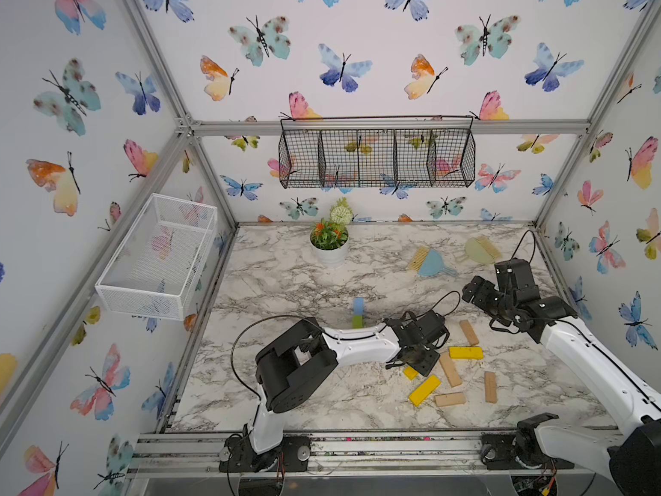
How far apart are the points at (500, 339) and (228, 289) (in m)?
0.863
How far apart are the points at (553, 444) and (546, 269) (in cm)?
64.2
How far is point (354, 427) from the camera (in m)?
0.796
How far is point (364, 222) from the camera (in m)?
1.269
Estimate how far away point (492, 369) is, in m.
0.887
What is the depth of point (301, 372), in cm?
48.0
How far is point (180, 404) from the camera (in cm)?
83.6
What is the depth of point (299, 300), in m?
1.024
